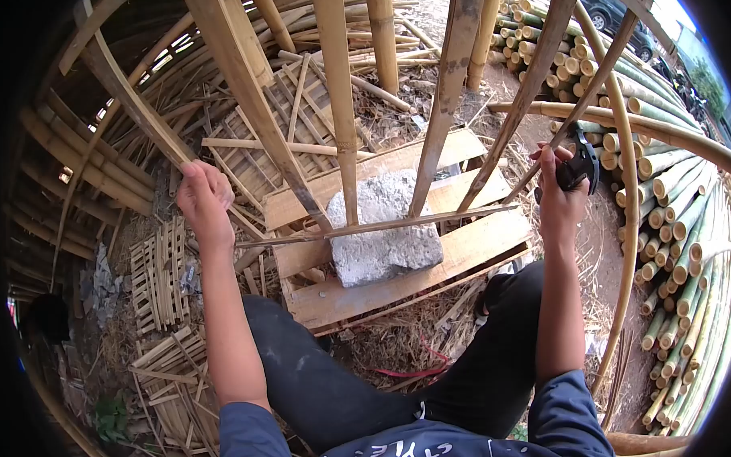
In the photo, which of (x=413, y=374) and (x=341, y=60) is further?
(x=413, y=374)

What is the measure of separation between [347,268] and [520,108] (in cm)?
35.6

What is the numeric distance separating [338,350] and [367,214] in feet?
1.851

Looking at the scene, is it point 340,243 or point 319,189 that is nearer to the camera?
point 340,243

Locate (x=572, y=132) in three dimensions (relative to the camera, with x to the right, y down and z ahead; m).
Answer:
(0.215, -0.102, 0.175)

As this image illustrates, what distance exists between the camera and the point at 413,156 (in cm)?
58.3

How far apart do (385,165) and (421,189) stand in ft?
0.946

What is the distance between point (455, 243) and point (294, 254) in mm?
361

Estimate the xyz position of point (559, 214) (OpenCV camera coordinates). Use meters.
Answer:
(0.233, -0.018, 0.229)

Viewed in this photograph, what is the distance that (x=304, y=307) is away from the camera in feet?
1.645

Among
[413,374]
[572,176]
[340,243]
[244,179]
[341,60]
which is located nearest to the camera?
[341,60]

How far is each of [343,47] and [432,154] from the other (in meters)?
0.149

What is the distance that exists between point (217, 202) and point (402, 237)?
305 millimetres

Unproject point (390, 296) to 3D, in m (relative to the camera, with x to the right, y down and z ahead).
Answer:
(0.051, 0.139, 0.493)

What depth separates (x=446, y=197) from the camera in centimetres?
55.0

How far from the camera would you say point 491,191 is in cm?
56.7

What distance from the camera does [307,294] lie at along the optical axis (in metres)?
0.514

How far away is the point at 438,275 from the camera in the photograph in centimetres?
49.8

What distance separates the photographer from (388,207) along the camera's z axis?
452 mm

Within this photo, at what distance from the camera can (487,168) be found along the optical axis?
267 mm

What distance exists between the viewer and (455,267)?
0.502 metres

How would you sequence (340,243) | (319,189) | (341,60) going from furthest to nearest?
(319,189) → (340,243) → (341,60)

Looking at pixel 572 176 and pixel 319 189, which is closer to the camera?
pixel 572 176
